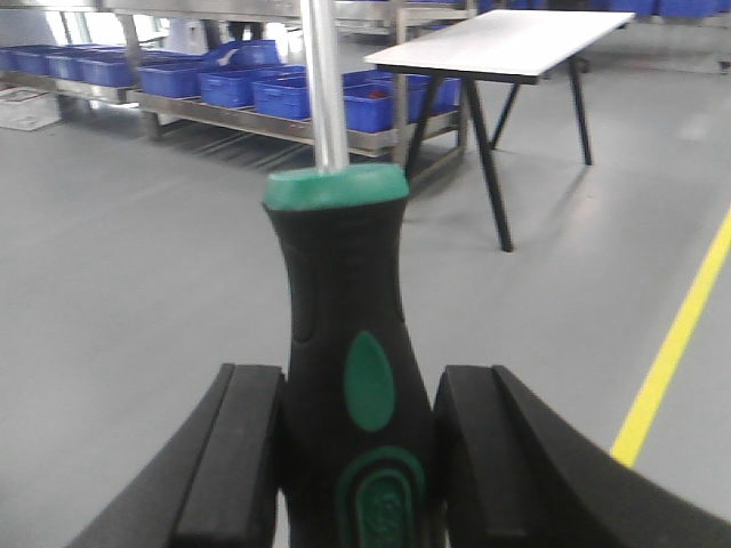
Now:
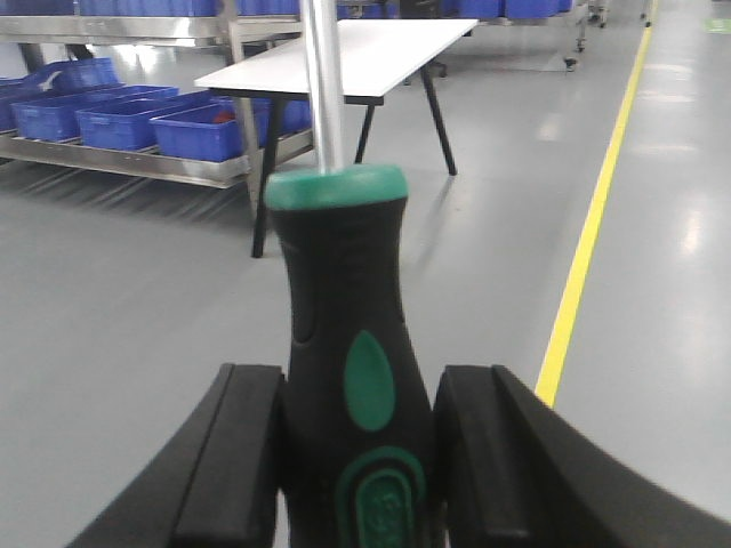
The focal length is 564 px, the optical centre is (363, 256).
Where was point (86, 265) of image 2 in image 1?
[250, 214]
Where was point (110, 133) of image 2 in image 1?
[280, 103]
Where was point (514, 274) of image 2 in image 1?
[644, 260]
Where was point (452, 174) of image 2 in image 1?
[589, 164]
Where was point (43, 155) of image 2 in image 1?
[220, 119]
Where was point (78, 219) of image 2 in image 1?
[242, 177]
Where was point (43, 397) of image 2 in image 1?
[220, 311]
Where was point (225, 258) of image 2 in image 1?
hidden
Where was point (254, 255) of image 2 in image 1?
hidden
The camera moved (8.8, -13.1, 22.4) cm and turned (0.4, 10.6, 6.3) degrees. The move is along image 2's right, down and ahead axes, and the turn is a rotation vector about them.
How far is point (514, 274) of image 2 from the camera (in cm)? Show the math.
Same point in image 1: (644, 260)
Lens distortion: small
With the camera's turn undone = (644, 260) rotated by (-0.4, -10.6, -6.3) degrees = (523, 240)
Disparity in y = 240 − 274 = -34 px
Pixels from centre = 240 − 256 = -16 px
Depth = (focal length × move down − pixels from centre × move ahead) / disparity = (564 × (-13.1) − (-16) × 22.4) / (-34) = (-7388.4 − (-358.4)) / (-34) = -7030 / (-34) = 206.8 cm
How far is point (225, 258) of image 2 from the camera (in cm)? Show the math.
Same point in image 1: hidden, so can't triangulate
Depth ≈ 230.7 cm
